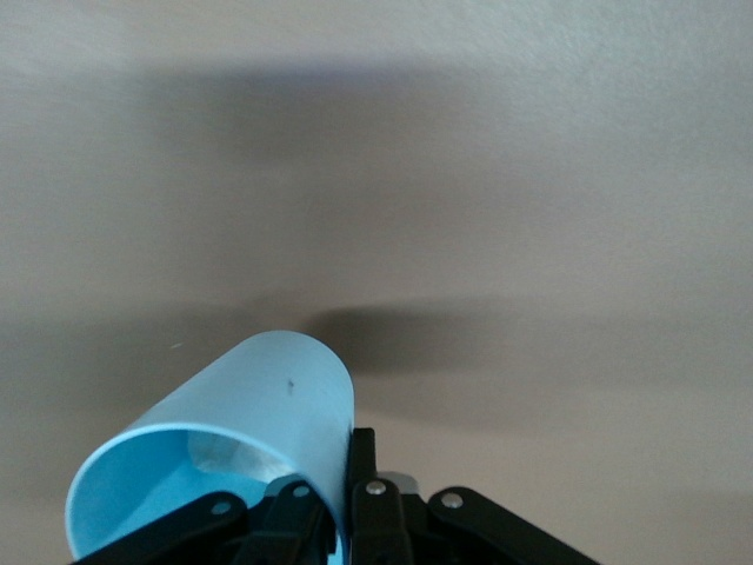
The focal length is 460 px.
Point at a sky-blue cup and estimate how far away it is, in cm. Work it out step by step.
Pixel: (265, 414)
Edges: (106, 443), (347, 448)
Span in the image = √((347 - 106)² + (448 - 443)²) = 241 px
Real span ≈ 6.6 cm
Distance from the camera = focal length × real span / span in the image = 460 × 6.6 / 241 = 12.6 cm
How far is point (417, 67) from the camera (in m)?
0.17
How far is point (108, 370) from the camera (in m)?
0.24
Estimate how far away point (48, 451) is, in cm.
27.4
